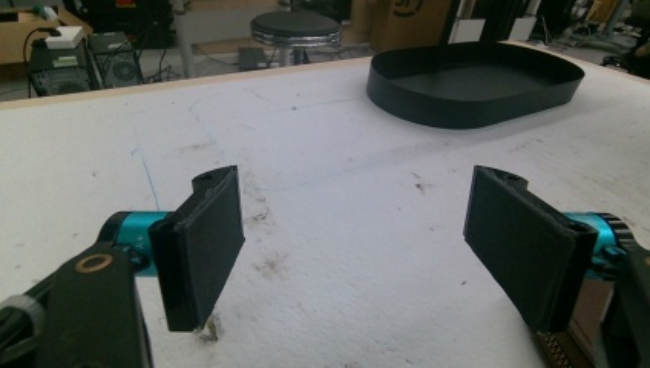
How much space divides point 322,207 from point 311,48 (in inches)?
37.10

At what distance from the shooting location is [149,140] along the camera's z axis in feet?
0.883

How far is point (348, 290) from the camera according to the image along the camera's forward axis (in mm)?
169

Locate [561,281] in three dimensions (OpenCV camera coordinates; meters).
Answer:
(0.052, 0.021, 0.071)

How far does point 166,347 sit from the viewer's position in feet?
0.457

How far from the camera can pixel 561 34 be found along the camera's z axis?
10.829ft

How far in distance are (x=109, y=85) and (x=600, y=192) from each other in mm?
1632

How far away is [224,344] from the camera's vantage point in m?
0.142

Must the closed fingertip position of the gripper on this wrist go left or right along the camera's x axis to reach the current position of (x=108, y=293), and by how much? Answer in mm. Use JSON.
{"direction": "left", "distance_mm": 46}

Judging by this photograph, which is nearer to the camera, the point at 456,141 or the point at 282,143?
the point at 282,143

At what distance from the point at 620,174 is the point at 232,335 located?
0.333 metres

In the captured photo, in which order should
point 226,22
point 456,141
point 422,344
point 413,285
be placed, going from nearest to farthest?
point 422,344, point 413,285, point 456,141, point 226,22

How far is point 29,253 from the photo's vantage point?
6.80 inches

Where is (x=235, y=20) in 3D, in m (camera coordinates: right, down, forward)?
(-0.441, -0.812, 1.652)

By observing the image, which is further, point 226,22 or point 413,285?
point 226,22

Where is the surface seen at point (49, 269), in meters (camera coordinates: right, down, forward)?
(-0.138, 0.044, 0.166)

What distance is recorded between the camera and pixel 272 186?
232 mm

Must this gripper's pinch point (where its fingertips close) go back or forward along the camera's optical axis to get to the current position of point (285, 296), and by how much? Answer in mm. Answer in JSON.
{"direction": "forward", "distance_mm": 50}

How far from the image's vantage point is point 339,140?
0.953 feet

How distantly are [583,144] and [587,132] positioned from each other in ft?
0.130

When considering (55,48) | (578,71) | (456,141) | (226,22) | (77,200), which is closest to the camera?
(77,200)

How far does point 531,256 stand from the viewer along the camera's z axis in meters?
0.080

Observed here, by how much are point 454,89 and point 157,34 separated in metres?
2.271

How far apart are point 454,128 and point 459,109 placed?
0.79 inches

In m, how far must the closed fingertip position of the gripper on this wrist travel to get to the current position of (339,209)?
0.105

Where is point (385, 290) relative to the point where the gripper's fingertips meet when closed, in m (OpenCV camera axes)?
(0.021, 0.048, 0.057)

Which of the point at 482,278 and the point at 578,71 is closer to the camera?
the point at 482,278
